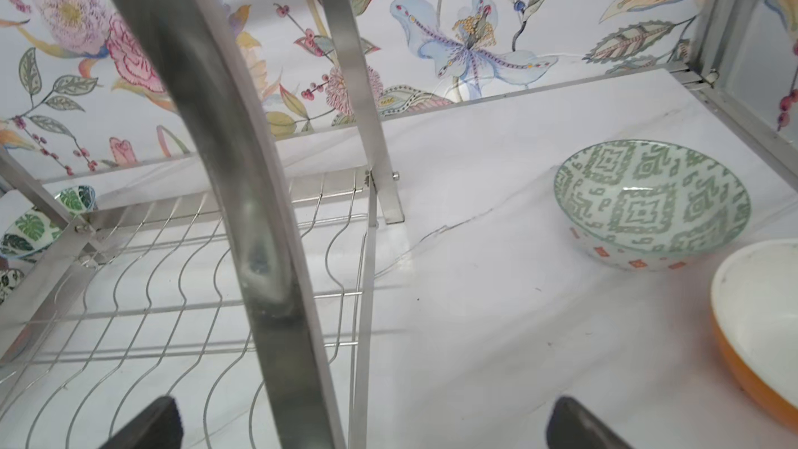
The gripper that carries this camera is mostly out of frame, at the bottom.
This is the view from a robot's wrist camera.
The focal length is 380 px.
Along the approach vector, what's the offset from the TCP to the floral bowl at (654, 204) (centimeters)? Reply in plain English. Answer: That'd be 22.7 cm.
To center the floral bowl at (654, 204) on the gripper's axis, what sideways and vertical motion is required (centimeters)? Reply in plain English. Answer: It's 24.6 cm right and 5.4 cm down in the gripper's frame.
